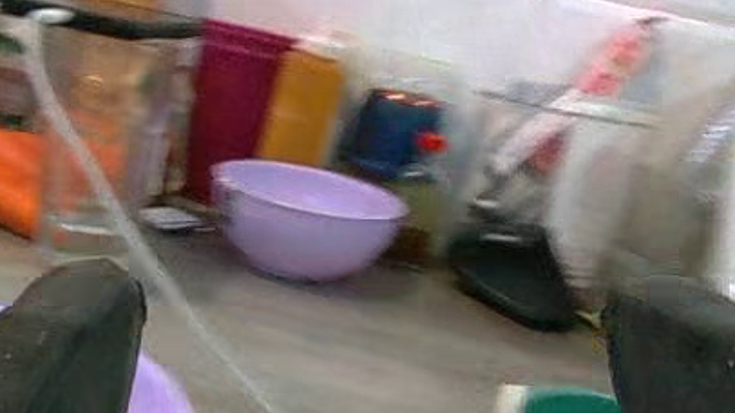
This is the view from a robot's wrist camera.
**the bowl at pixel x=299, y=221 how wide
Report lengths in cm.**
About 12.5 cm, judging by the image.

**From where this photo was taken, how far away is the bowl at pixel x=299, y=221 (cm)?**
I'd say 48.3 cm.

